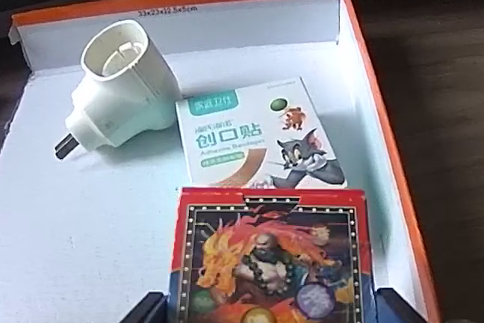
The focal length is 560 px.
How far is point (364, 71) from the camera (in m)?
0.287
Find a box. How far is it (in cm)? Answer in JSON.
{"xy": [261, 135], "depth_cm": 27.6}
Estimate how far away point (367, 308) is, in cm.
13.6
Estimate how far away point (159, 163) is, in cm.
31.2
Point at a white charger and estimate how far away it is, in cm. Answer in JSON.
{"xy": [128, 92], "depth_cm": 28.7}
